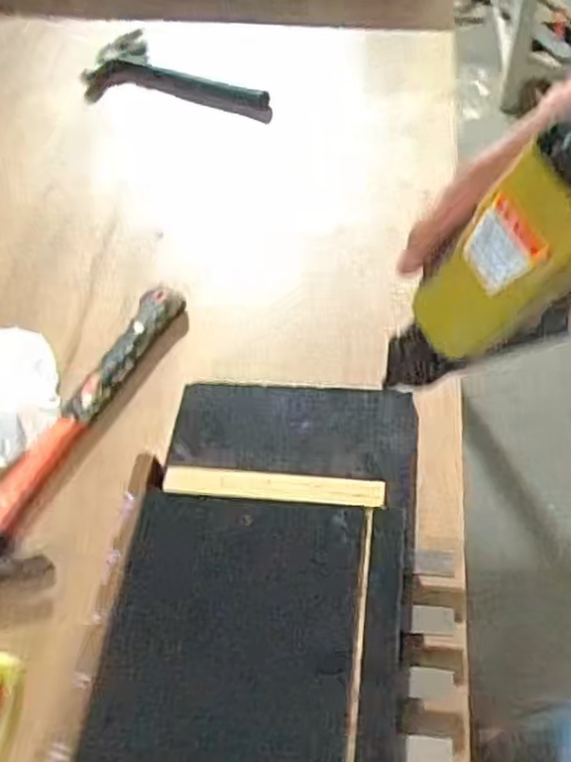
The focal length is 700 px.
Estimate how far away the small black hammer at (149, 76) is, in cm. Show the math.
Opposite edges: (82, 72), (270, 96)
Real size across the view ≈ 20.7 cm
Size in the image = √((270 - 82)² + (96 - 72)²) = 190 px
Distance = focal length × real size / size in the image = 700 × 20.7 / 190 = 76.3 cm
